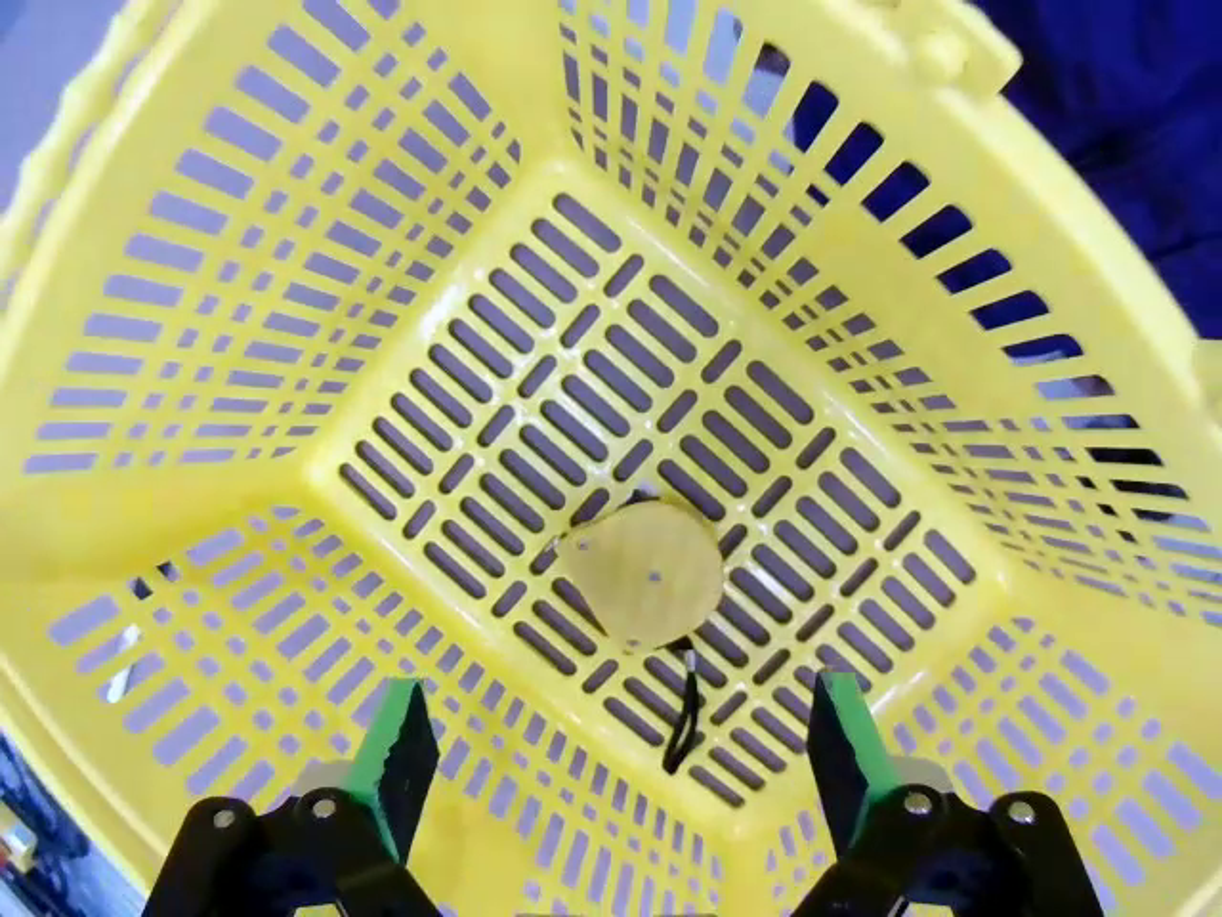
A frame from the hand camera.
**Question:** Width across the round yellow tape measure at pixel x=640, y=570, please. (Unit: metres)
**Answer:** 0.058 metres

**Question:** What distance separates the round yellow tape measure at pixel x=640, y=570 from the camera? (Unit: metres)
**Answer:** 0.272 metres

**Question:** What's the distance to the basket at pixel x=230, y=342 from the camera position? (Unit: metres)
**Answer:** 0.194 metres

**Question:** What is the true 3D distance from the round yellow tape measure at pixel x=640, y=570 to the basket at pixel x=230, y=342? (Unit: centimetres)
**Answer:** 17.3 centimetres

